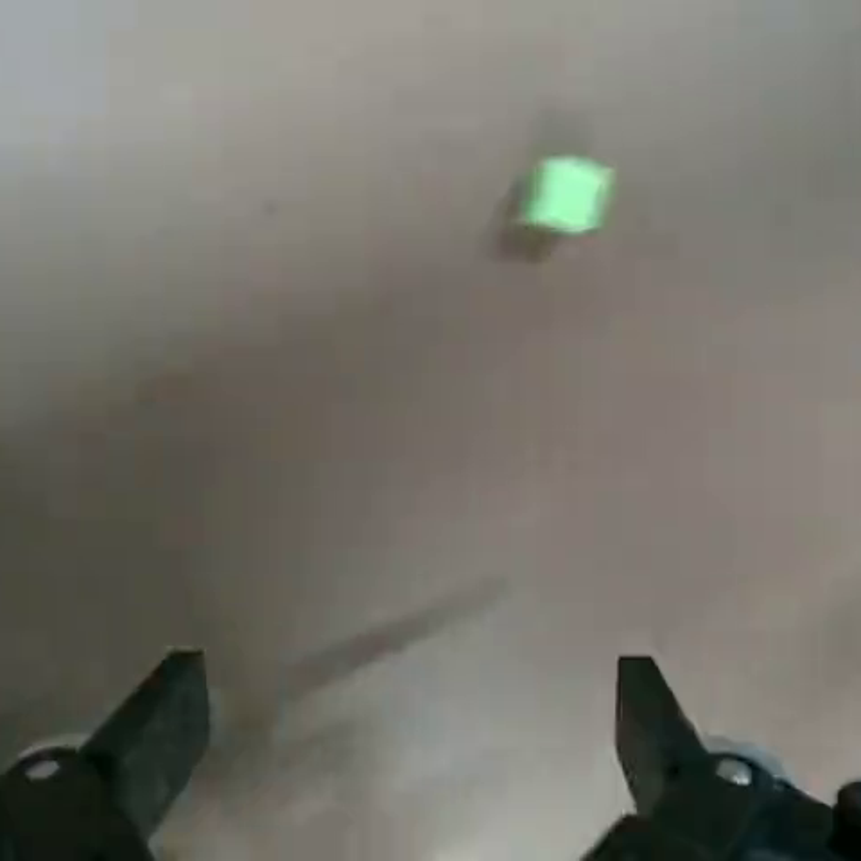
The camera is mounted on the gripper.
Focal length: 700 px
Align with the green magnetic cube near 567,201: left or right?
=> right
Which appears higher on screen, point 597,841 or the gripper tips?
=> the gripper tips
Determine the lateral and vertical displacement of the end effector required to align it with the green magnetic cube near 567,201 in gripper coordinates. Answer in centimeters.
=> right: 4.4 cm and up: 11.9 cm
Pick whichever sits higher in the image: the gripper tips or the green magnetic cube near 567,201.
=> the green magnetic cube near 567,201
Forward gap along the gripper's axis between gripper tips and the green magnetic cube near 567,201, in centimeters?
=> 9.0 cm
